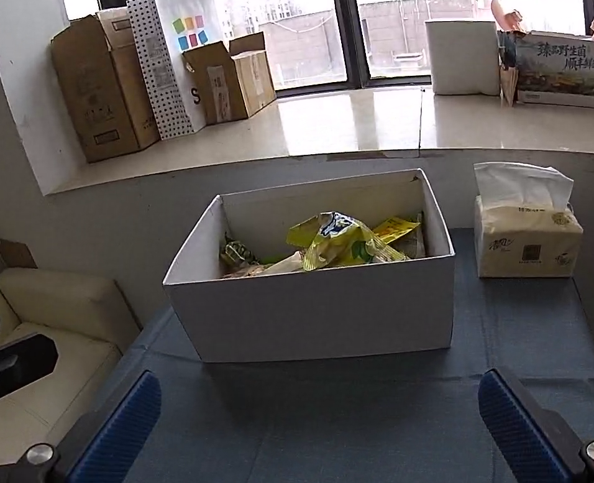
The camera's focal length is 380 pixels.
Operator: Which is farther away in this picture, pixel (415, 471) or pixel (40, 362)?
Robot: Pixel (415, 471).
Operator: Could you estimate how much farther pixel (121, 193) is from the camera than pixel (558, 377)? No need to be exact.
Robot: 45 cm.
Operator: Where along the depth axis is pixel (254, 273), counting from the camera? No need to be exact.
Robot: 46 cm.
